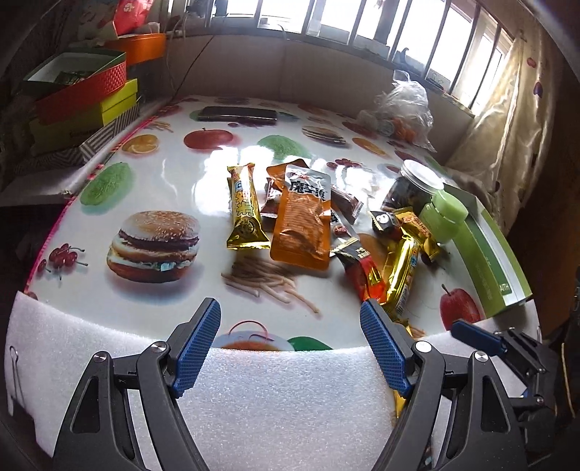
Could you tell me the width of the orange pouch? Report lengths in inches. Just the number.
2.0
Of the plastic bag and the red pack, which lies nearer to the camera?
red pack
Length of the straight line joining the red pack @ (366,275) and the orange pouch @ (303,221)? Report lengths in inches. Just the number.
3.0
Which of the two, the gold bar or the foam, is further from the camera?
gold bar
